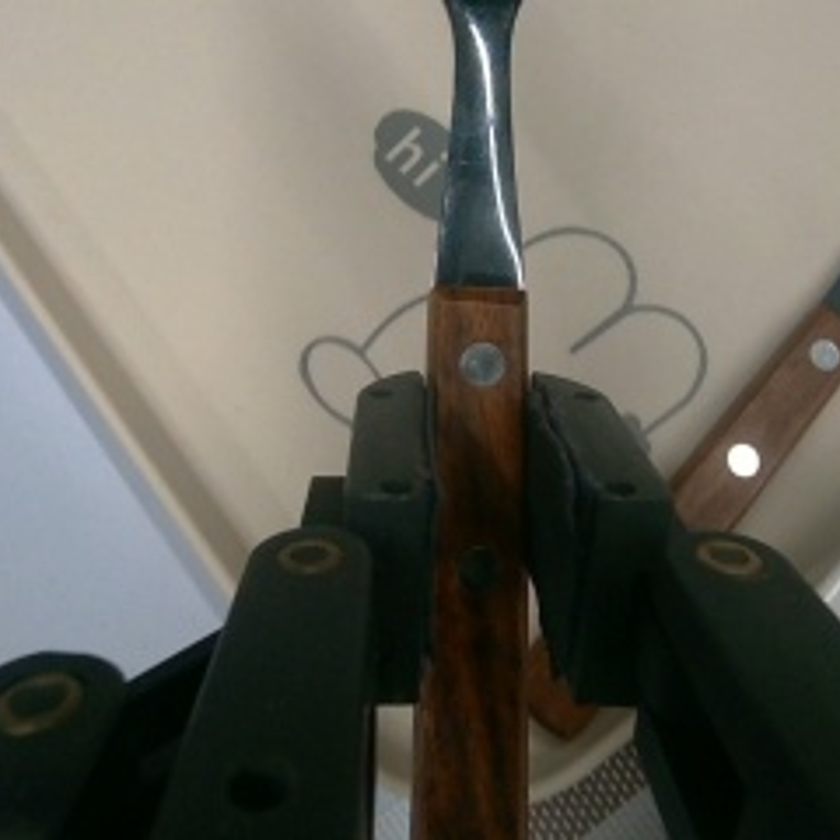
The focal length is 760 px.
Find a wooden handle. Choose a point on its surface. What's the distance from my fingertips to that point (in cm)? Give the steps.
Where the fingertips would meet: pixel (475, 464), depth ≈ 11.2 cm
Wooden handle: pixel (740, 456), depth ≈ 14.4 cm
Ahead = object depth - fingertip depth = 14.4 - 11.2 = 3.2 cm
Right of the fingertips ≈ 5.3 cm
Down from the fingertips ≈ 0.1 cm
Total distance = √(ahead² + right² + down²) = √(3.2² + 5.3² + 0.1²) = 6.2 cm
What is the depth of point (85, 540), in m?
0.158
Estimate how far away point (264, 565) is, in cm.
6.9
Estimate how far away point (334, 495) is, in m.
0.088
